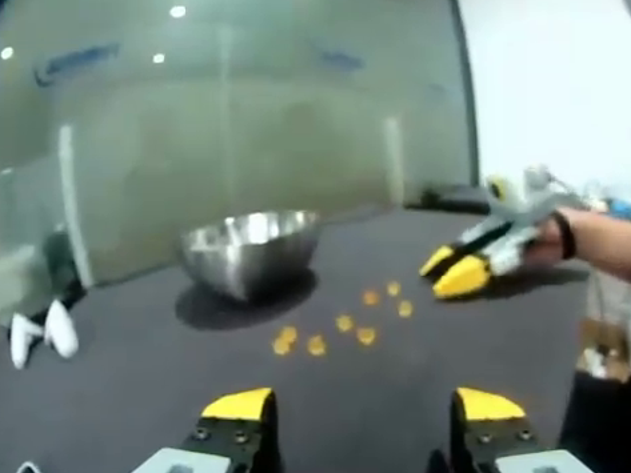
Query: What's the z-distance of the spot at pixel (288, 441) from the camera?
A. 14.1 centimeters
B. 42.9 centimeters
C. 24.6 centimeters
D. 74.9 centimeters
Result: A.
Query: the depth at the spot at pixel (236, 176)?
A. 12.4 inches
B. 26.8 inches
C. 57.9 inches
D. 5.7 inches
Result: B.
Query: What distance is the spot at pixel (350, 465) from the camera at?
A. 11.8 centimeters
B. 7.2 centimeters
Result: A.
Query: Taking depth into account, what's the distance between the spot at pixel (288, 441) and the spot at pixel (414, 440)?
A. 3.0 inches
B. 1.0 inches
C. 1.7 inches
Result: A.
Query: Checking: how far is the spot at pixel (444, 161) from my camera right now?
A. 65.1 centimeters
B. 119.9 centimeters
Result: B.
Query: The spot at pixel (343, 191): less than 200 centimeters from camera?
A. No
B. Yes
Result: B.
